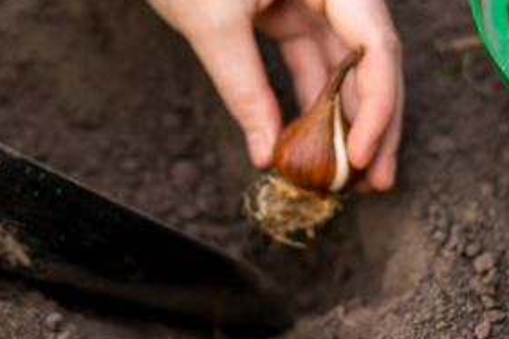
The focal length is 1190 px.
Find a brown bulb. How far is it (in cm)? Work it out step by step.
Position in the image: (320, 139)
Edges: (305, 188), (352, 49)
Apparent size = sqrt((352 - 305)^2 + (188 - 49)^2) = 147 px
Real size ≈ 5.6 cm
Distance = focal length * real size / apparent size = 1190 * 5.6 / 147 = 45.3 cm
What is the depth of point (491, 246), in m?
0.45
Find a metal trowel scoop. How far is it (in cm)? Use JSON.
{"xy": [73, 235], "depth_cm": 45.0}
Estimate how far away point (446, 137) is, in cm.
48.4
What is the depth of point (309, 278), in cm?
52.0
